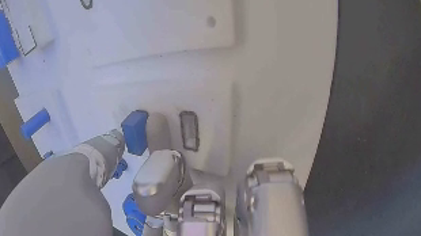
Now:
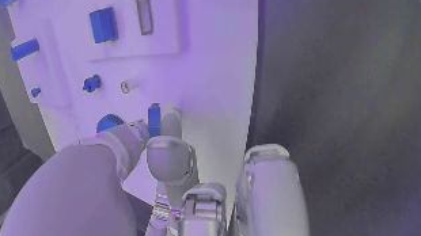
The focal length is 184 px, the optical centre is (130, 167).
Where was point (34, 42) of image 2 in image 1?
[44, 113]
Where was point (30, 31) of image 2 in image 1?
[38, 101]
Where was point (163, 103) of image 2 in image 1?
hidden
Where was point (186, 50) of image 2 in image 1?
[232, 167]
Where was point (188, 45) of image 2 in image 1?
[234, 163]
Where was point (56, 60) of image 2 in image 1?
[72, 134]
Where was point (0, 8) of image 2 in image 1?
out of view
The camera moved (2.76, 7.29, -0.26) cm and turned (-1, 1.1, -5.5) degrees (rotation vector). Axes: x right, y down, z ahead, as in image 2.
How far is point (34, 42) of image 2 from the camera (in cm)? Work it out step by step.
Match in image 1: (44, 113)
Lens distortion: too large to triangulate
Depth by eye ≈ 21.4 cm
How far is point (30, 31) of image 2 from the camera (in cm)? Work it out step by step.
Match in image 1: (38, 101)
Lens distortion: too large to triangulate
Depth by eye ≈ 22.0 cm
